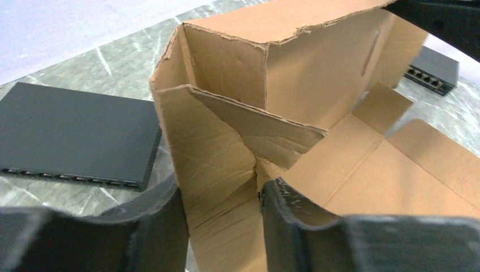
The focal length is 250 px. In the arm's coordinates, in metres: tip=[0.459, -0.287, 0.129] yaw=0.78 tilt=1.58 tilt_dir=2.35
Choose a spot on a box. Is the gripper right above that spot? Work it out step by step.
Box: pixel (224, 81)
Spot straight below the gripper: (229, 166)
Error right in the image: about -0.009 m
Error up in the image: about 0.008 m
Image right, in the arm's axes = (cos(yaw), sin(yaw)) = (cos(0.78), sin(0.78)) = (0.711, 0.703)
Image up, in the arm's axes = (-sin(yaw), cos(yaw)) = (-0.703, 0.711)
Move = error right * image right + error up * image up = -0.009 * (0.711, 0.703) + 0.008 * (-0.703, 0.711) = (-0.012, -0.001) m
Goal = tip + move = (0.459, -0.287) + (-0.012, -0.001) = (0.447, -0.288) m
Length of the move = sqrt((-0.012)^2 + (-0.001)^2) = 0.012 m
Lined up (within 0.02 m)? 0.012 < 0.02, so yes
